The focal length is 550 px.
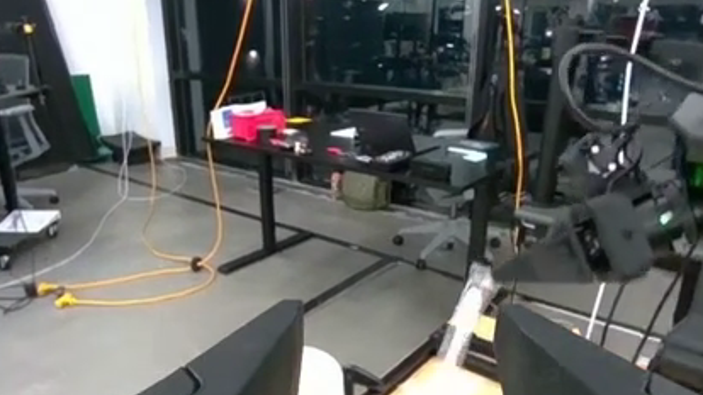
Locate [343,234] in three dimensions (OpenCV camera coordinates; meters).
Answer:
(-0.053, 0.259, 3.751)

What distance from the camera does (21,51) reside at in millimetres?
3470

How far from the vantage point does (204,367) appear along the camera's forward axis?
74 millimetres

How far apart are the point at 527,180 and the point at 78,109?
4.577m

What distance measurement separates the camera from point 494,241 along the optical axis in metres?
3.286

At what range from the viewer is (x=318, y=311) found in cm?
276.3

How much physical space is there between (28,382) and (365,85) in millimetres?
3029

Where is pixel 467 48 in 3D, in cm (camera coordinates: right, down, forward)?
(78.9, -100.9, 379.5)

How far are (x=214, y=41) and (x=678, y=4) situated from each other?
383.7cm

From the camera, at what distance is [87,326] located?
262.8 centimetres

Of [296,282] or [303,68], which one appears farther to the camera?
[303,68]

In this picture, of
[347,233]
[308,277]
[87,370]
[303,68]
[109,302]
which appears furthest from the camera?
[303,68]

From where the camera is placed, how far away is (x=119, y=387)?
7.181 ft

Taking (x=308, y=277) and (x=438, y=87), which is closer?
(x=308, y=277)

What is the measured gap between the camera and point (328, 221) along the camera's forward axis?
4.006 meters

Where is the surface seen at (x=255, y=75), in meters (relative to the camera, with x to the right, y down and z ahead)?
(-0.841, -1.065, 4.873)

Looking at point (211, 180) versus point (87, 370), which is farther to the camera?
point (211, 180)

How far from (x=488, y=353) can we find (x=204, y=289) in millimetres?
2360

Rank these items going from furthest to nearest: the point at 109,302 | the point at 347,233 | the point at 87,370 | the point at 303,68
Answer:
the point at 303,68
the point at 347,233
the point at 109,302
the point at 87,370

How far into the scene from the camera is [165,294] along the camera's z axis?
2.960m

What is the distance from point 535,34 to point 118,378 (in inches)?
113.15

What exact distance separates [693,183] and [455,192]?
1820 mm

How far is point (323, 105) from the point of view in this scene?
453.2 centimetres
